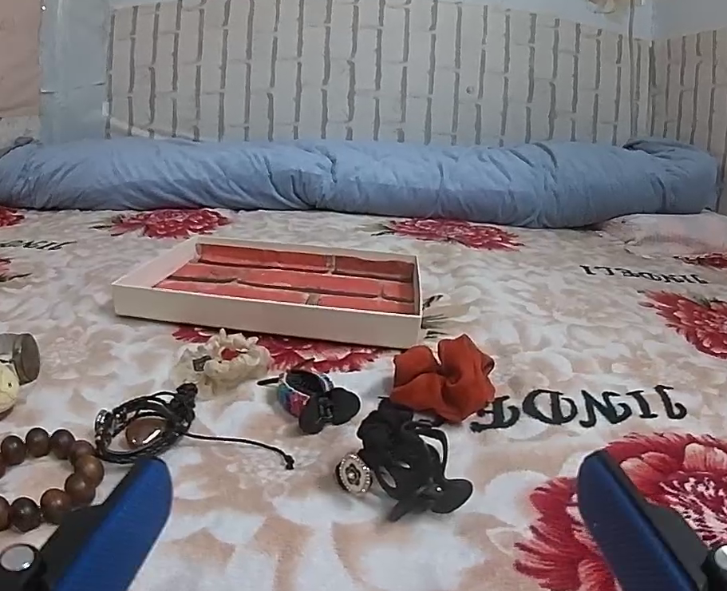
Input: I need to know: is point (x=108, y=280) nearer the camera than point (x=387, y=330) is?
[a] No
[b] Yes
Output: [a]
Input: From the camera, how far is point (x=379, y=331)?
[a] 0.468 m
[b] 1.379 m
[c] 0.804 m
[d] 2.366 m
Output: [a]
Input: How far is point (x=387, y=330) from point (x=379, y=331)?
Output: 0.008 m
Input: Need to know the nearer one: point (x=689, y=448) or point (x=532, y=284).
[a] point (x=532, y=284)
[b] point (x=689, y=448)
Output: [b]
